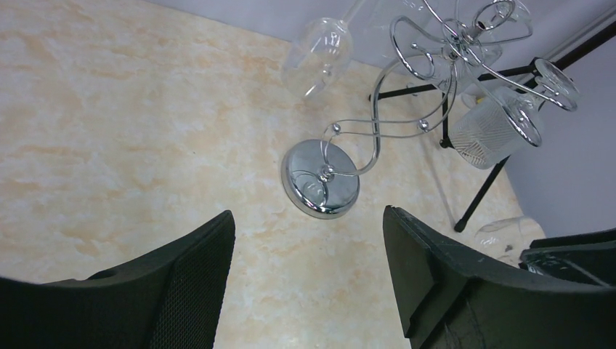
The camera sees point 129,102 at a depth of 47.3 cm.
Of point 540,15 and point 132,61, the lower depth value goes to point 132,61.
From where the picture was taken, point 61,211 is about 37.6 cm away.
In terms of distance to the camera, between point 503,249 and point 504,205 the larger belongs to point 504,205.
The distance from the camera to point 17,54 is 43.4 cm.
